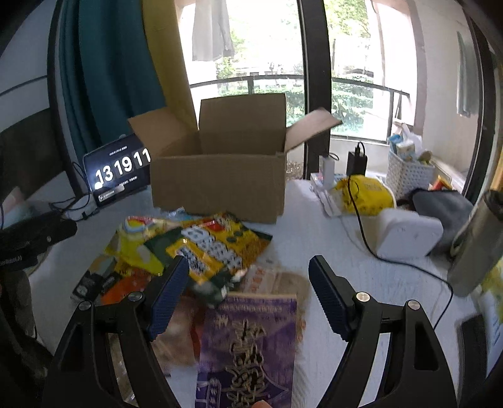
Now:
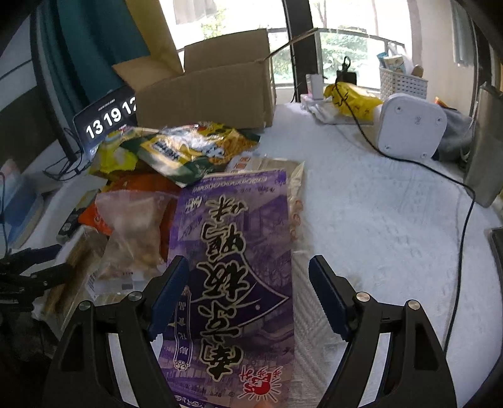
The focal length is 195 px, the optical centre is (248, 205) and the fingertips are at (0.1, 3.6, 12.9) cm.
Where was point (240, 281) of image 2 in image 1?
[258, 382]
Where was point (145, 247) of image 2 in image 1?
[181, 350]
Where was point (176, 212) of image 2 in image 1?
[205, 324]
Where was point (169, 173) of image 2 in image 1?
[196, 289]
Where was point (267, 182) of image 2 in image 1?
[282, 312]
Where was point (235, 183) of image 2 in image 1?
[257, 310]
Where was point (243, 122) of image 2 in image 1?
[256, 216]
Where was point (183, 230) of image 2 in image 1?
[213, 341]
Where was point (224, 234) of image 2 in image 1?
[247, 351]
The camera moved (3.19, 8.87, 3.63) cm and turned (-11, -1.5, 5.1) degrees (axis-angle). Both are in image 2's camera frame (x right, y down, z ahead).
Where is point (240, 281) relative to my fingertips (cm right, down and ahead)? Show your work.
Same point in image 1: (258, 382)
Lens distortion: too large to triangulate
Estimated depth ≈ 11.8 cm
Right of the camera ≈ -0.5 cm
Down from the camera ≈ 4.9 cm
Offset = (right, down, depth) - fingertips = (-0.5, 4.9, 11.8) - (0.1, 3.6, 12.9) = (-0.6, 1.3, -1.1) cm
If I closed now, would that point be between the fingertips? yes
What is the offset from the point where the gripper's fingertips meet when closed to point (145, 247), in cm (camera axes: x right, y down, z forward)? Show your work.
Same point in image 1: (181, 350)
Lens distortion: large, but it has little effect on this depth
Corrected for the turn = (181, 350) rotated by (11, 1.5, -5.1) degrees = (204, 302)
Parallax in x = 204 - 145 = 59 px
Pixels from centre = 204 - 248 = -44 px
Depth = (focal length × move right - pixels from centre × move ahead) / parallax = (195 × 3.19 - (-44) × 3.63) / 59 = (622.05 - (-159.72)) / 59 = 781.77 / 59 = 13.3 cm
Right of the camera ≈ -8.0 cm
Down from the camera ≈ 3.3 cm
Offset = (right, down, depth) - fingertips = (-8.0, 3.3, 13.3) - (0.1, 3.6, 12.9) = (-8.1, -0.3, 0.4) cm
If I closed now, would that point be between the fingertips? no
